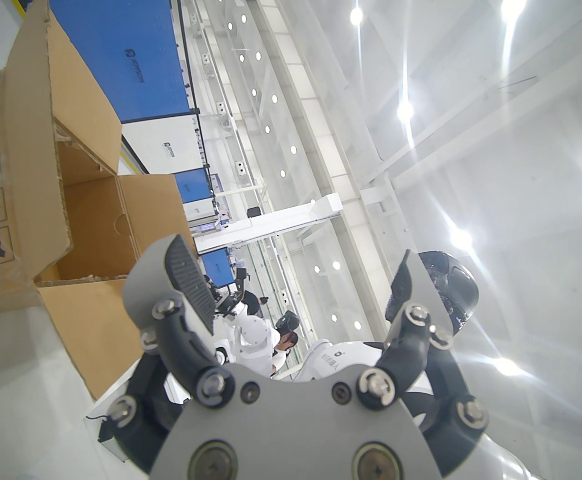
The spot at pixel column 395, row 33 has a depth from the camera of 389.9 centimetres.
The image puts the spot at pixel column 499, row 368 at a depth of 395.0 centimetres.
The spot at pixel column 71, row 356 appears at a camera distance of 18.3 centimetres.
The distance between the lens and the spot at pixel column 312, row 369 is 48.5 centimetres.
